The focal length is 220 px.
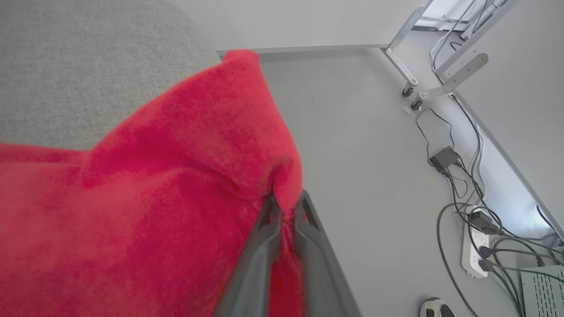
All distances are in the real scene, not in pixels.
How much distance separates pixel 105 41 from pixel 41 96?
8.3 centimetres

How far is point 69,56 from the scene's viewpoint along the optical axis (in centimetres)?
17.9

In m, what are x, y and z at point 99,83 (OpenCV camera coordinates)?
(-0.152, -0.062, 0.176)

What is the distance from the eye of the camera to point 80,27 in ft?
0.66

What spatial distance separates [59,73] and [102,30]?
73mm

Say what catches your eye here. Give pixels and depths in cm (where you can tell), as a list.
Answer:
- power strip (474, 251)
- light floor (374, 176)
- tabletop (88, 66): 18.0 cm
- garment (154, 176)

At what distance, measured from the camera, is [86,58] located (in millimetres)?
184

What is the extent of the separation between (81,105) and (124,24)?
12.2cm

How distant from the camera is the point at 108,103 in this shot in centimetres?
17.0

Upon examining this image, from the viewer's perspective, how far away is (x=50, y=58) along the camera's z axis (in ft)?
0.56

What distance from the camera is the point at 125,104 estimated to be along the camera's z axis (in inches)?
6.89

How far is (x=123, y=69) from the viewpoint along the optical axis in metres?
0.19

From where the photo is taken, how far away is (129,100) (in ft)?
0.58

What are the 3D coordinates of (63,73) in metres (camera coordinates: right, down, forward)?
(-0.178, -0.069, 0.169)
